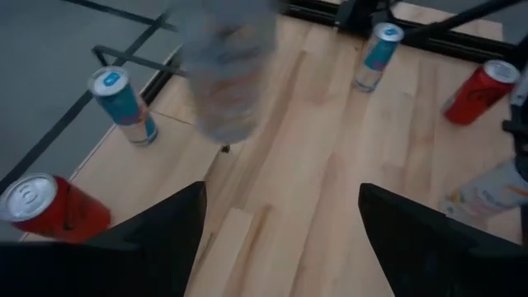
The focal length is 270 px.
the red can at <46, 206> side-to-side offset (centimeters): left: 24.4
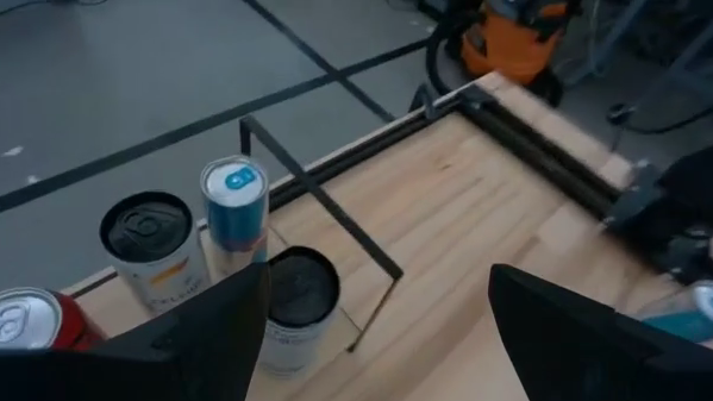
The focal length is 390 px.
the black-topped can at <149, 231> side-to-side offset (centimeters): left: 14.0
